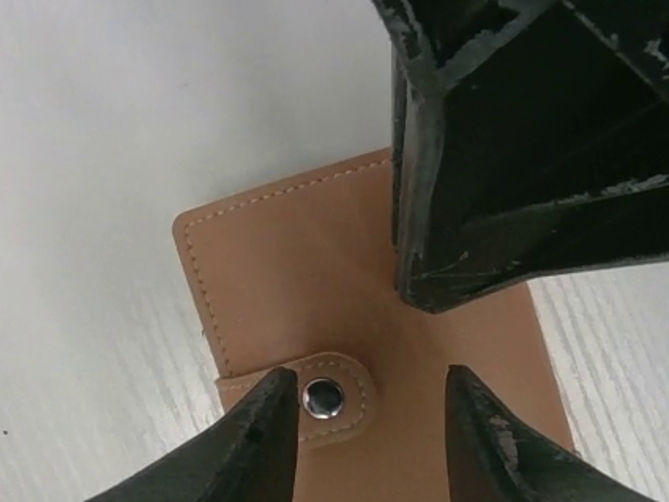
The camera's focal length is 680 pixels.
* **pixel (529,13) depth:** 7 cm
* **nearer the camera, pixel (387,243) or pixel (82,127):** Pixel (387,243)
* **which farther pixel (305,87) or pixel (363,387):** Pixel (305,87)
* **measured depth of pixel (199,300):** 17 cm
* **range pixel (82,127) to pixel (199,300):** 6 cm
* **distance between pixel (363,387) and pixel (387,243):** 4 cm
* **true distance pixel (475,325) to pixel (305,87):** 8 cm
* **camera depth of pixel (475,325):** 16 cm
